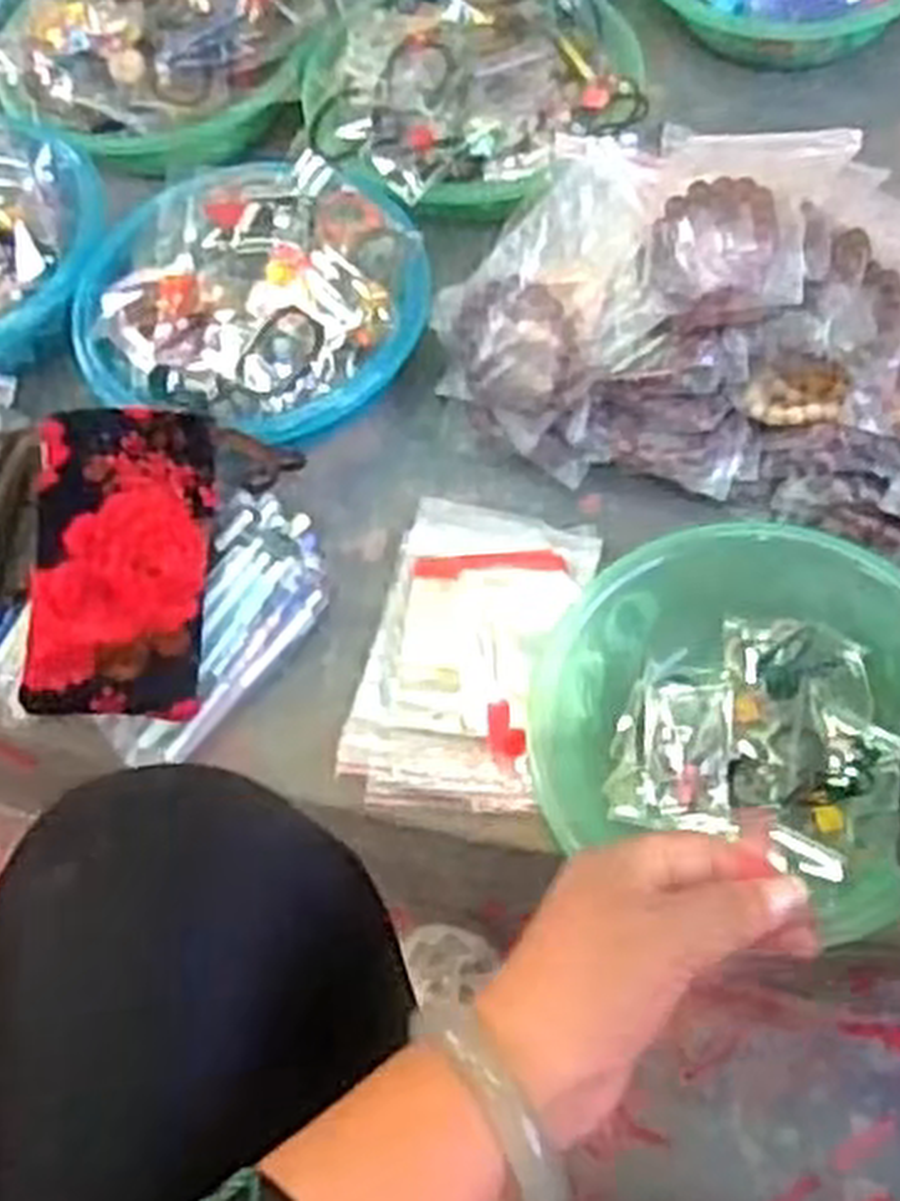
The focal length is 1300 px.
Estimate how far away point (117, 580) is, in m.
0.720
